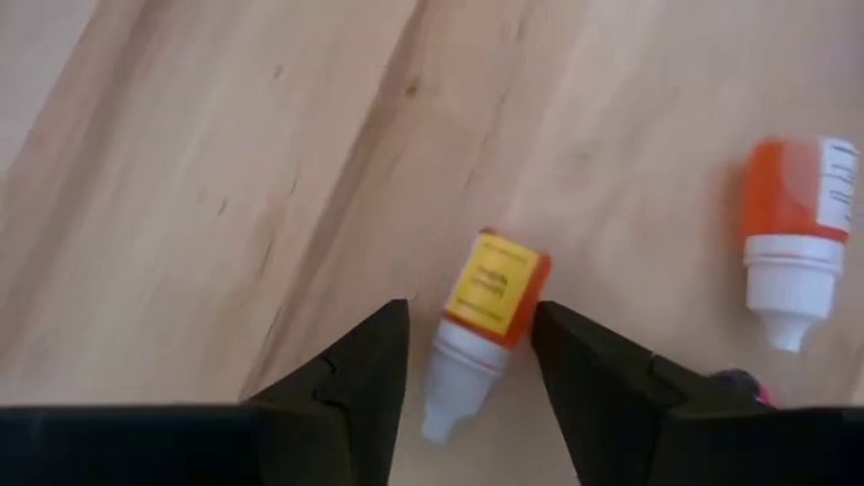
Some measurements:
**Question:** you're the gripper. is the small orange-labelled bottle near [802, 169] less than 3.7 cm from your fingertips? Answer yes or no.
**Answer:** no

